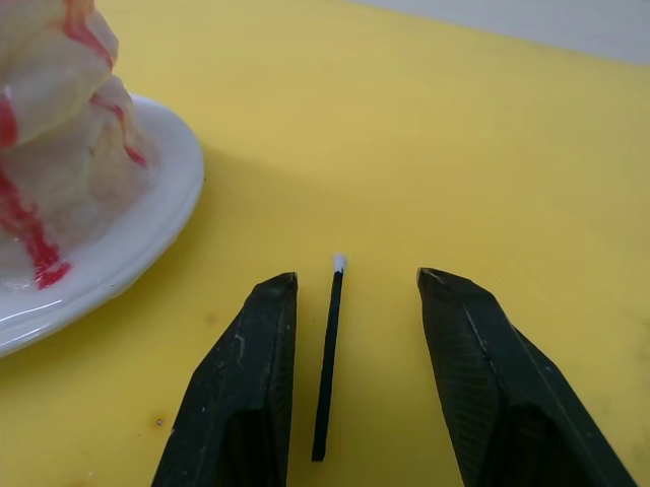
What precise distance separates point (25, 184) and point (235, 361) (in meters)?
0.061

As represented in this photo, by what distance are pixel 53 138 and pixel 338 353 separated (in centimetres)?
8.0

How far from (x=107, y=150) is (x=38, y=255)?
0.030 m

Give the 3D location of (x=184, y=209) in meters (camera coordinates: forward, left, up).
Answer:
(0.113, 0.040, 0.009)

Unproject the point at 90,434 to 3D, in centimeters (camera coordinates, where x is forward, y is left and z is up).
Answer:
(8.0, 4.7, -3.9)

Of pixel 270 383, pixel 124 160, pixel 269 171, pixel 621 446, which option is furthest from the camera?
pixel 269 171

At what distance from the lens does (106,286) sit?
0.094 meters

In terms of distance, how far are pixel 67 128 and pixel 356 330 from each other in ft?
0.267

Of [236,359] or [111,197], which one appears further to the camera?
[111,197]

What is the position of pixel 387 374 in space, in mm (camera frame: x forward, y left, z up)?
(91, -15, -31)

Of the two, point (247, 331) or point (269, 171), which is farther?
point (269, 171)

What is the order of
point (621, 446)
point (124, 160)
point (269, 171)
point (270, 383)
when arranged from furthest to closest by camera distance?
point (269, 171), point (124, 160), point (621, 446), point (270, 383)

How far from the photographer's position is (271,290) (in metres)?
0.086

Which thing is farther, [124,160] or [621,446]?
[124,160]

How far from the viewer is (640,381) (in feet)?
0.312

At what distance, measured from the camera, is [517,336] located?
0.068 metres

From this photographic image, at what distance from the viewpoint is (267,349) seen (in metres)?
0.067

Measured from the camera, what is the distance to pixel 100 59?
3.51 inches

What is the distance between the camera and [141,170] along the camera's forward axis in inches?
4.36

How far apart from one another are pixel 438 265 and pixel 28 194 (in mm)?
104

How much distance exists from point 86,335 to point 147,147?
0.056m

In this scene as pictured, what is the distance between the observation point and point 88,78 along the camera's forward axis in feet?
0.284

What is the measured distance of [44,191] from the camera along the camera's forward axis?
86 mm
